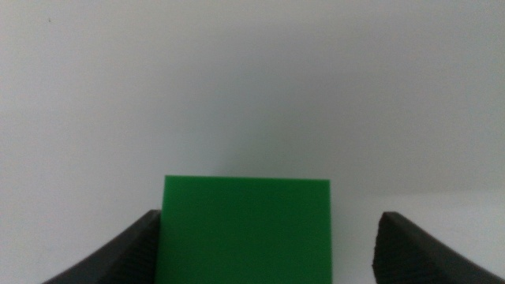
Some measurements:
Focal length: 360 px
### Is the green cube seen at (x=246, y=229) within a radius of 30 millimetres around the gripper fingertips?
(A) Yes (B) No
(A) Yes

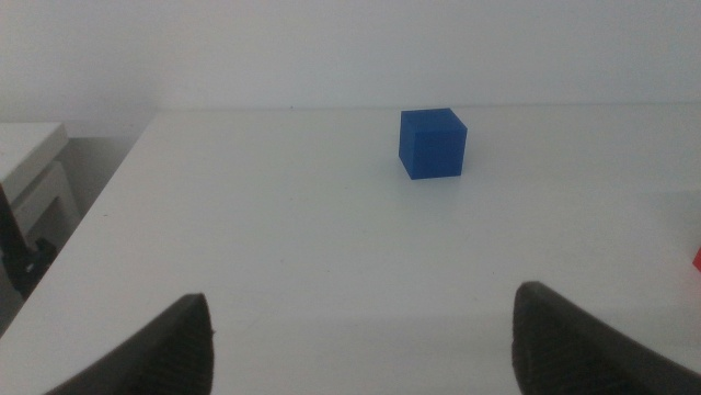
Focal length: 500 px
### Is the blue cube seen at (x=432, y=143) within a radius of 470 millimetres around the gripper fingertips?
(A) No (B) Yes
(B) Yes

